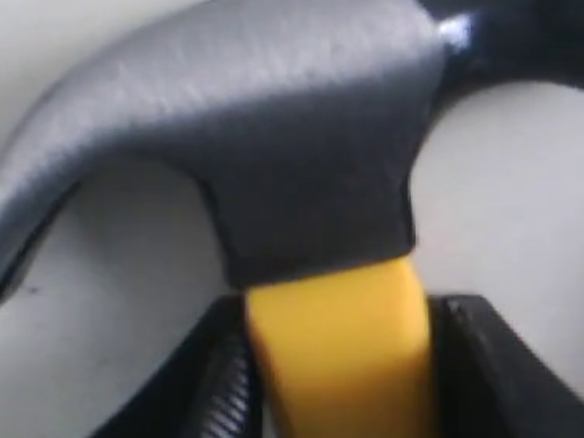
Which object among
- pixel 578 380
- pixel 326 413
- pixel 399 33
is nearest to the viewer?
pixel 399 33

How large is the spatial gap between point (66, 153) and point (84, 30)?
3.0cm

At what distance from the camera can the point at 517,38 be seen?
0.083 metres

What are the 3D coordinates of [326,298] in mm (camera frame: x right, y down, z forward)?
(4, 10, 97)

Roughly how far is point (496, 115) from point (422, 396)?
0.041m

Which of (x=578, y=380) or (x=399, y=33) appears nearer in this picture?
(x=399, y=33)

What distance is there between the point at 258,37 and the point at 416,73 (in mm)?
18

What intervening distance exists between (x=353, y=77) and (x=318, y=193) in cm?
1.5

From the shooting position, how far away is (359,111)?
0.085 m

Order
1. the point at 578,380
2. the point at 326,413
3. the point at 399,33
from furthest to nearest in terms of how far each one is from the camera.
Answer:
the point at 578,380 > the point at 326,413 > the point at 399,33

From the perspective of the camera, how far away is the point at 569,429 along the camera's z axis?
80 mm

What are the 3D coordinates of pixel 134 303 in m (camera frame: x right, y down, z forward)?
(-0.024, 0.013, 0.125)

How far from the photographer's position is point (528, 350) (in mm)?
99

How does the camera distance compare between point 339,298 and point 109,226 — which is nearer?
point 339,298

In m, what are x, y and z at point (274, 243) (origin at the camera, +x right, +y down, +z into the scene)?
(-0.002, 0.003, 0.093)

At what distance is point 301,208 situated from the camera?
91 mm

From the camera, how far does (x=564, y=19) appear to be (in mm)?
82

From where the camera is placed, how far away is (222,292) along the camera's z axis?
4.84 inches

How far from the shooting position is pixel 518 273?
0.120 metres

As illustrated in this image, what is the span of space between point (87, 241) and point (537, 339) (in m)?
0.072

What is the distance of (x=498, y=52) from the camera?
0.084 meters
